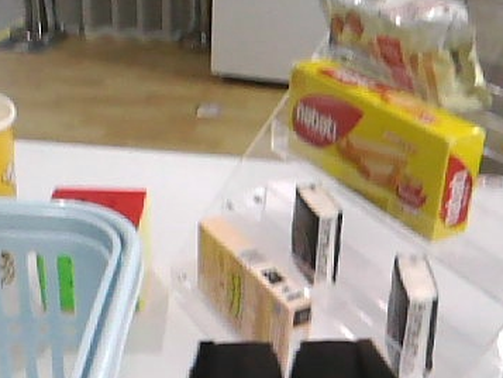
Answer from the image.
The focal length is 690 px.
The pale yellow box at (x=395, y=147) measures 0.090 m across.
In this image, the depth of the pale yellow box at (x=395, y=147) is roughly 0.525 m.
